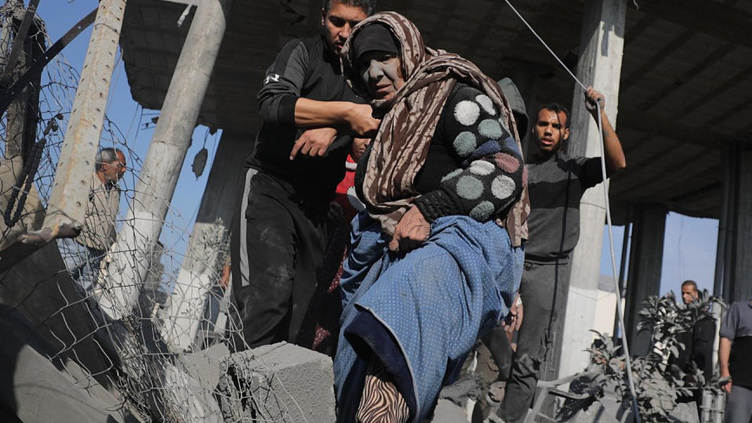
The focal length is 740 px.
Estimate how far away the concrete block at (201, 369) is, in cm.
301.4
